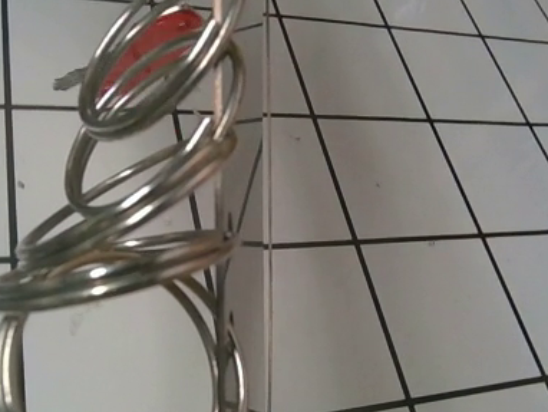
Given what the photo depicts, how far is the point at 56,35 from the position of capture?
1.184ft

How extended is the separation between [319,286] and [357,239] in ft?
0.153

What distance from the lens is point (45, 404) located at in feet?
0.793

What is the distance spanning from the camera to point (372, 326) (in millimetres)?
328

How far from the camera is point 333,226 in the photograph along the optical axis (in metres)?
0.357

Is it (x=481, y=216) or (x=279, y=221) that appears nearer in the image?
(x=279, y=221)

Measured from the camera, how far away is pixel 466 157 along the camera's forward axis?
0.438 m

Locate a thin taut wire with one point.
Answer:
(220,112)

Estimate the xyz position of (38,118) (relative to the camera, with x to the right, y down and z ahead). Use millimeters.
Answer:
(-137, -51, 322)

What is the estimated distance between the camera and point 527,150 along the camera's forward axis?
1.540 feet

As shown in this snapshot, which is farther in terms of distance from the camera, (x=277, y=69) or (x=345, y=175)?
(x=277, y=69)

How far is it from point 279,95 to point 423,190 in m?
0.119

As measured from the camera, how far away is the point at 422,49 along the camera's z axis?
1.616 ft

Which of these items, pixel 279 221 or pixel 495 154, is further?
pixel 495 154

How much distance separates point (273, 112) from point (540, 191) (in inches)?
8.42

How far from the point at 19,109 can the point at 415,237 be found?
257 millimetres

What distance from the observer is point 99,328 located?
269 mm

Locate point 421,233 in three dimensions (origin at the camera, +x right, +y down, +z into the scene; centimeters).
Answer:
(9.5, 1.8, 38.1)
